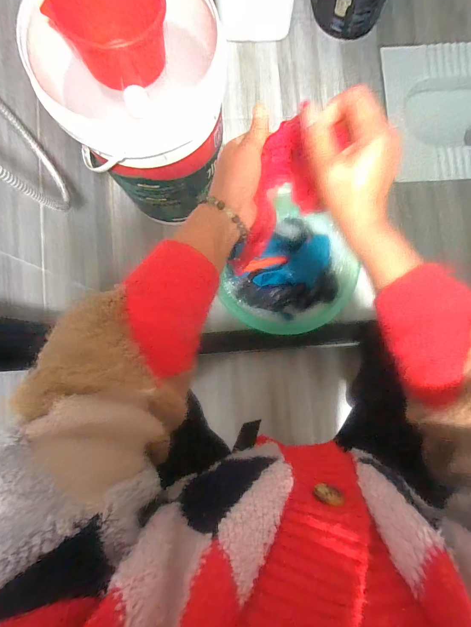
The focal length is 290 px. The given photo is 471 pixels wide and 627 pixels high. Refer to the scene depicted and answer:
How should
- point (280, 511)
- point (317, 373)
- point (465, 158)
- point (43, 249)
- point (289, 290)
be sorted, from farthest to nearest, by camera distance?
point (465, 158) > point (317, 373) > point (289, 290) > point (43, 249) > point (280, 511)

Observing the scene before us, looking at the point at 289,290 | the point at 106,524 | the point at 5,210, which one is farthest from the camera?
the point at 289,290

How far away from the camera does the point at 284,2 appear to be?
2.847ft

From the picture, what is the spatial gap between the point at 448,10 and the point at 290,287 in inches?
38.96

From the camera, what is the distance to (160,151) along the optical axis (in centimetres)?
54.6

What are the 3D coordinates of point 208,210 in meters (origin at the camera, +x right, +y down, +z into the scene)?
(-0.024, -0.098, 0.302)

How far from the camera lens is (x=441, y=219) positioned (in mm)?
820

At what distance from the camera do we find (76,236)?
27.18 inches

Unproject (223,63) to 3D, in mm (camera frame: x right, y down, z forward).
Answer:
(-16, -410, 529)

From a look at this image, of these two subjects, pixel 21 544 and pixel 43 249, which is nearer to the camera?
pixel 21 544

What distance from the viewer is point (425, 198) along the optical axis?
2.743 ft

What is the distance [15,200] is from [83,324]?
0.410 meters

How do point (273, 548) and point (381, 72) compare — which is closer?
point (273, 548)

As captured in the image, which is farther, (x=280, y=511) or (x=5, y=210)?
(x=5, y=210)

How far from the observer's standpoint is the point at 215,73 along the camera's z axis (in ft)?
1.737

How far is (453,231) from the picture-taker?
0.818 metres

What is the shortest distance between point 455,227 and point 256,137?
79.1cm

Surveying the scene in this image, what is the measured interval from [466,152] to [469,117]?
6.86 inches

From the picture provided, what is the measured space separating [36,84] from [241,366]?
648 mm

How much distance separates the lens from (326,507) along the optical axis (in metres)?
0.200

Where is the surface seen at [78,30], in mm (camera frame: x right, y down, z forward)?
(-243, -442, 525)

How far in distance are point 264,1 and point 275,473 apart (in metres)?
1.158

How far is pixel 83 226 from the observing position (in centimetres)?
72.8
